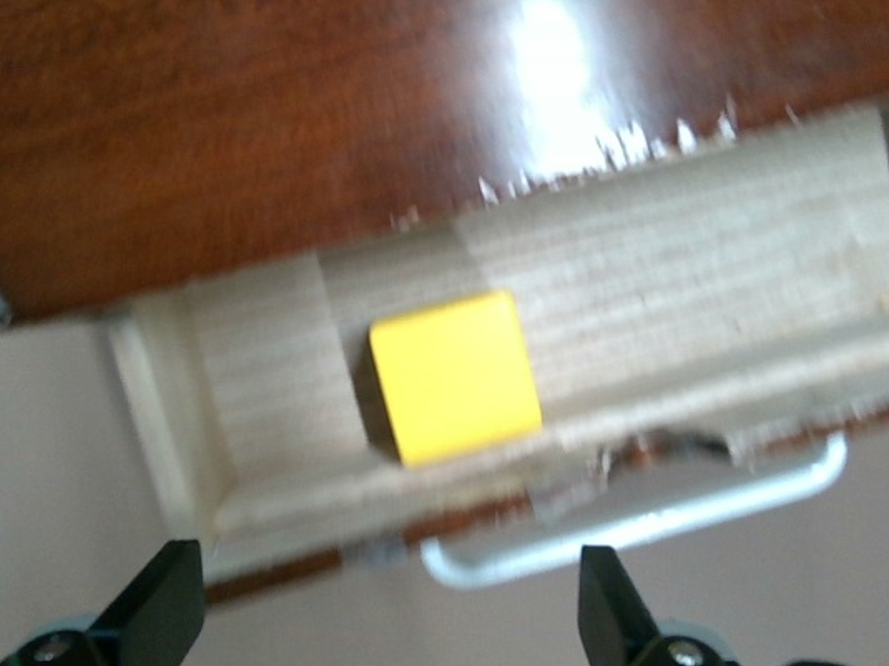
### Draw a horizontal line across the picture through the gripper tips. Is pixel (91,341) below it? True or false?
False.

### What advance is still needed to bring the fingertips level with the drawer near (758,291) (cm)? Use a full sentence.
The forward distance from the fingertips along the tool axis to the drawer near (758,291) is 11.0 centimeters.

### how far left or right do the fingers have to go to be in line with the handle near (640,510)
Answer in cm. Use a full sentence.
The left/right gap between the gripper fingers and the handle near (640,510) measures 8.8 centimeters to the right.

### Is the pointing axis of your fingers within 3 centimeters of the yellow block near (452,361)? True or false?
False.

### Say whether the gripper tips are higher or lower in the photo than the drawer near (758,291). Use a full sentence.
The gripper tips are lower in the photo.

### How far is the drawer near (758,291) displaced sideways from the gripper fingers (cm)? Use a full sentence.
To line the gripper up with the drawer near (758,291), it needs to move 14.5 centimeters to the right.

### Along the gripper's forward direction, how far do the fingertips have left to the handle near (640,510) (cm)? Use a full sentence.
Along where the gripper points, the separation between its tips and the handle near (640,510) is 7.8 centimeters.

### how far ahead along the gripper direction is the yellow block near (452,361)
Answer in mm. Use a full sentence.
The forward distance from the fingertips along the tool axis to the yellow block near (452,361) is 57 millimeters.

